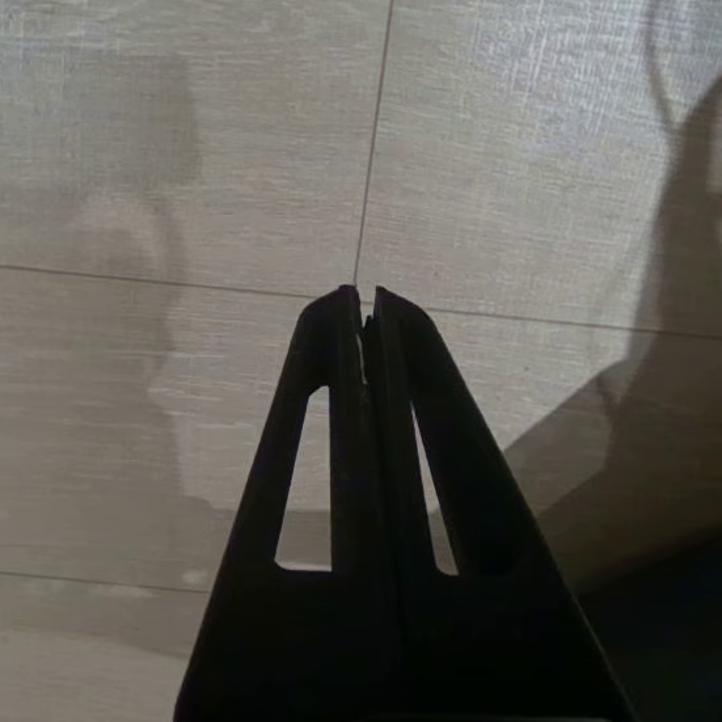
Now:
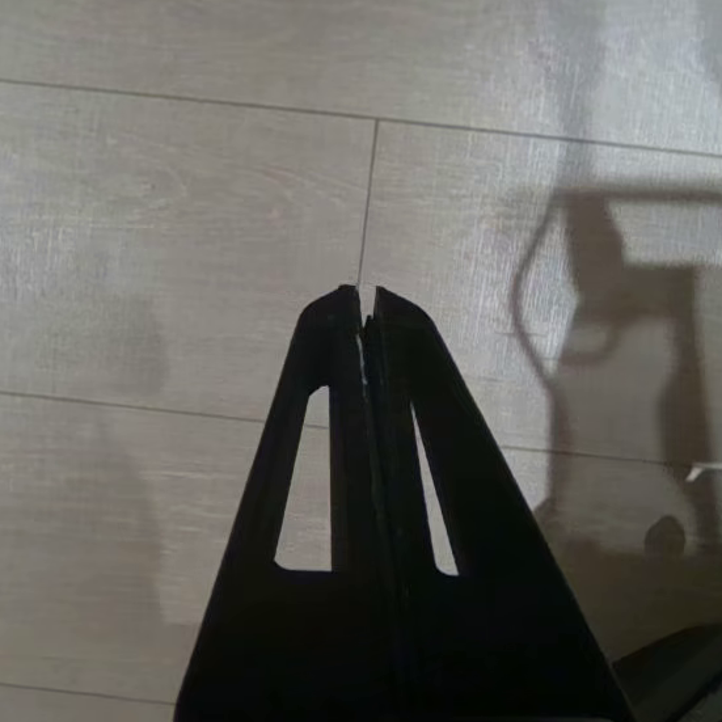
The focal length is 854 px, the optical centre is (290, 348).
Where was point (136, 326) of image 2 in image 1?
[93, 178]
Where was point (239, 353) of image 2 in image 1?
[223, 210]
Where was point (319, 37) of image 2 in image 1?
out of view
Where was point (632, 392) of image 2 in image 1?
[710, 257]
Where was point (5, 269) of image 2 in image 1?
out of view
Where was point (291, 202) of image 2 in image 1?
[288, 9]
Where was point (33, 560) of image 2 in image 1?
out of view
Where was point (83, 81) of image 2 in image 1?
out of view
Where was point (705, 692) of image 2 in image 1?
out of view
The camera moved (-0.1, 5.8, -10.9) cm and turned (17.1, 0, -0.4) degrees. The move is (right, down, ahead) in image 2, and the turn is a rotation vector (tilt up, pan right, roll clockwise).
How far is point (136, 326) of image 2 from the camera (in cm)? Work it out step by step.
Match in image 1: (93, 178)
Lens distortion: small
Without the rotation = (93, 178) rotated by (-17.1, 0, 0.4) degrees = (96, 434)
Disparity in y = 434 - 326 = 108 px
Pixels from centre = 434 - 348 = 86 px
Depth = (focal length · move down - pixels from centre · move ahead) / disparity = (854 · 5.8 - 86 · (-10.9)) / 108 = (4953.2 - (-937.4)) / 108 = 5890.6 / 108 = 54.5 cm
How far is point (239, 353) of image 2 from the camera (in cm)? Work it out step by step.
Match in image 1: (223, 210)
Lens distortion: small
Without the rotation = (223, 210) rotated by (-17.1, 0, 0.4) degrees = (223, 466)
Disparity in y = 466 - 353 = 113 px
Pixels from centre = 466 - 348 = 118 px
Depth = (focal length · move down - pixels from centre · move ahead) / disparity = (854 · 5.8 - 118 · (-10.9)) / 113 = (4953.2 - (-1286.2)) / 113 = 6239.4 / 113 = 55.2 cm
